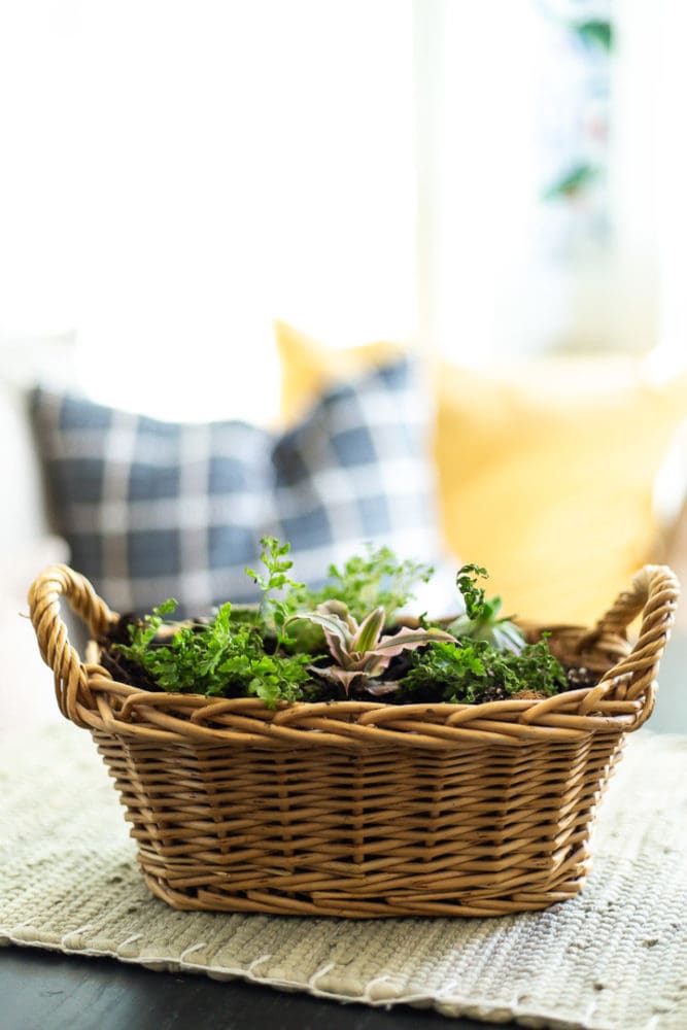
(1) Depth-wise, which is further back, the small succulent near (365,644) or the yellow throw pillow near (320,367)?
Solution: The yellow throw pillow, by depth.
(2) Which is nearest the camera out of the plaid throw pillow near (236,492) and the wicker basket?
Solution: I'd say the wicker basket.
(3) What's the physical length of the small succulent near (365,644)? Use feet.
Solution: Roughly 0.3ft at its longest.
